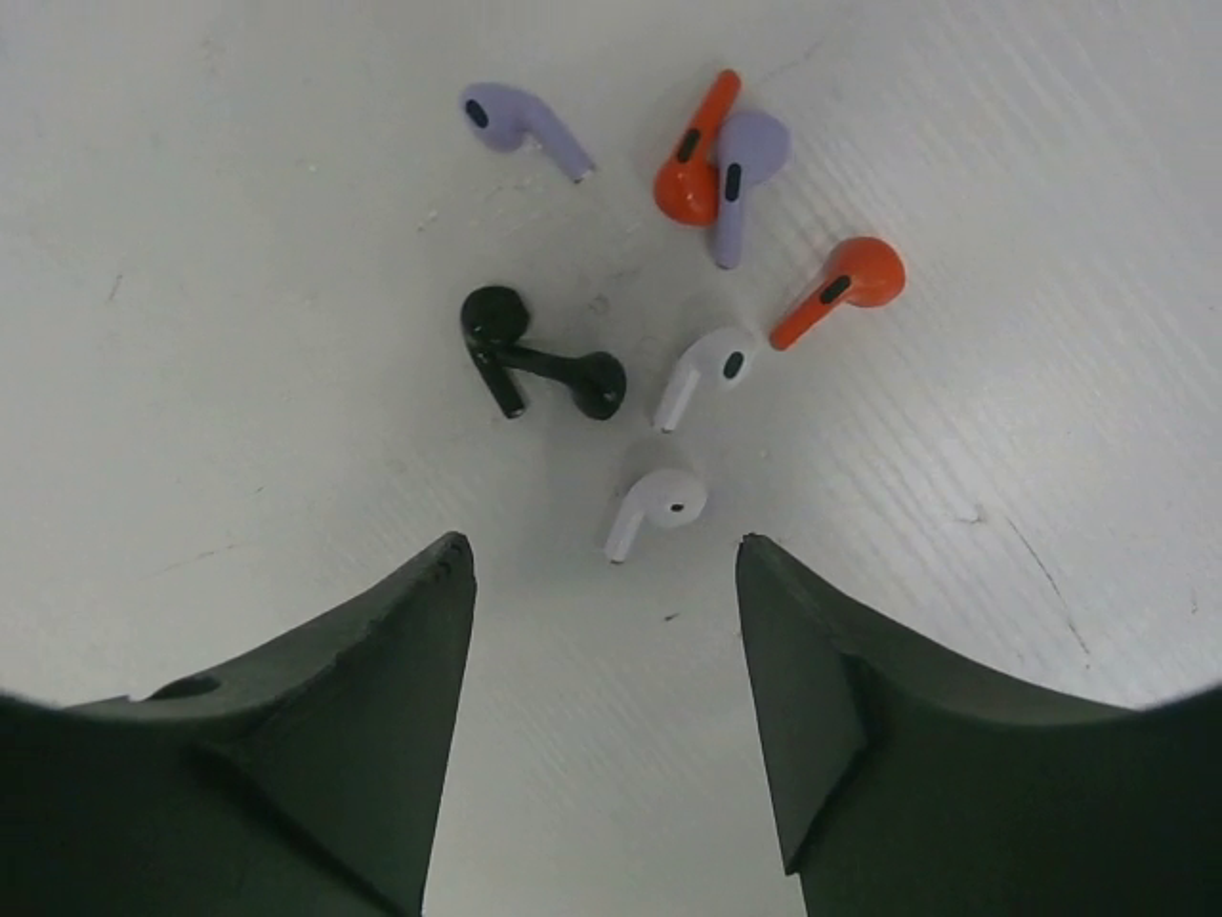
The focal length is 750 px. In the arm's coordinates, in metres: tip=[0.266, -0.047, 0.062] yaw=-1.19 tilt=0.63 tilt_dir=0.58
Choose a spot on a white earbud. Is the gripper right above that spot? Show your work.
White earbud: at (659, 509)
Going straight down, the gripper lands at: (634, 485)
Gap right in the image ≈ 0.006 m
Gap up in the image ≈ -0.007 m
Image right, in the arm's axes = (cos(yaw), sin(yaw)) = (cos(-1.19), sin(-1.19)) = (0.372, -0.928)
Image up, in the arm's axes = (-sin(yaw), cos(yaw)) = (0.928, 0.372)
Move = gap right · image right + gap up · image up = 0.006 · (0.372, -0.928) + (-0.007) · (0.928, 0.372) = (-0.004, -0.008) m
New position = tip + move = (0.266, -0.047) + (-0.004, -0.008) = (0.262, -0.055) m
Length of the move = √((-0.004)² + (-0.008)²) = 0.009 m
Lined up (within 0.02 m)? 0.009 < 0.02, so yes
